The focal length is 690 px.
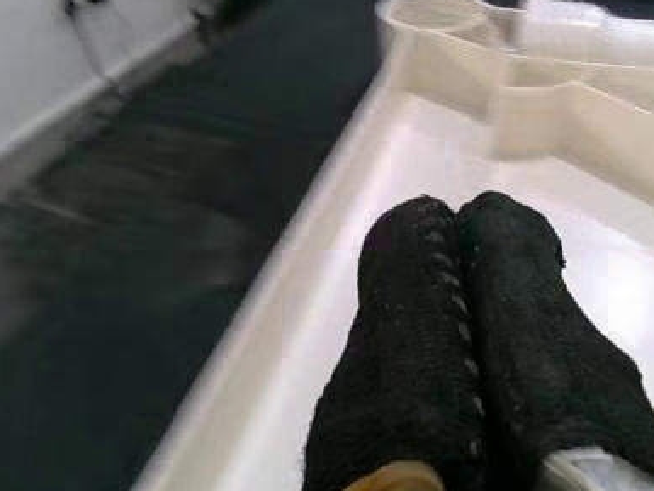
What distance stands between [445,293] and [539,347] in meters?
0.01

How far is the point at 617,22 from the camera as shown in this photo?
265mm

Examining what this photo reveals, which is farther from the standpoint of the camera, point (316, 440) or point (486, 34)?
point (486, 34)

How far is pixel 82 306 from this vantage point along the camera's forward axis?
0.25 m

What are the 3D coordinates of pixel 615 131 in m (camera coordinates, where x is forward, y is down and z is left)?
(0.238, -0.041, -0.105)

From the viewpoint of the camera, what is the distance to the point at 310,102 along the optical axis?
13.25 inches

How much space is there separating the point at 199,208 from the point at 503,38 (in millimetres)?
151

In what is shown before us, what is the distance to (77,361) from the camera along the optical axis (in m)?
0.23

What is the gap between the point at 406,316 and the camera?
6.8cm

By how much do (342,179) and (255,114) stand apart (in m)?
0.10

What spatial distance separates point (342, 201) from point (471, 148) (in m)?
0.06

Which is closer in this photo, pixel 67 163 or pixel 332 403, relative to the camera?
pixel 332 403

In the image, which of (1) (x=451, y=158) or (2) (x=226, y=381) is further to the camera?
(1) (x=451, y=158)

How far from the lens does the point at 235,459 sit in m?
0.18

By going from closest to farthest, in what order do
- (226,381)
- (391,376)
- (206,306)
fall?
(391,376), (226,381), (206,306)

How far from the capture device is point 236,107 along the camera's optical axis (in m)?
0.34

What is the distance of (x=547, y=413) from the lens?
0.06 metres

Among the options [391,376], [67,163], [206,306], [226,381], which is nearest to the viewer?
[391,376]

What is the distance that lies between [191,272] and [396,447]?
0.20 meters

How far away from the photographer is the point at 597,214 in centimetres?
22.9

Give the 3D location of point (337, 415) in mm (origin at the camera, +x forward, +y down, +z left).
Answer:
(63, 15, -1)

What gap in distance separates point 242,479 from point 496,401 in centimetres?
13.0

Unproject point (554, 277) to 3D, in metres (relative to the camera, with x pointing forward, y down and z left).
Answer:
(0.075, 0.004, -0.026)
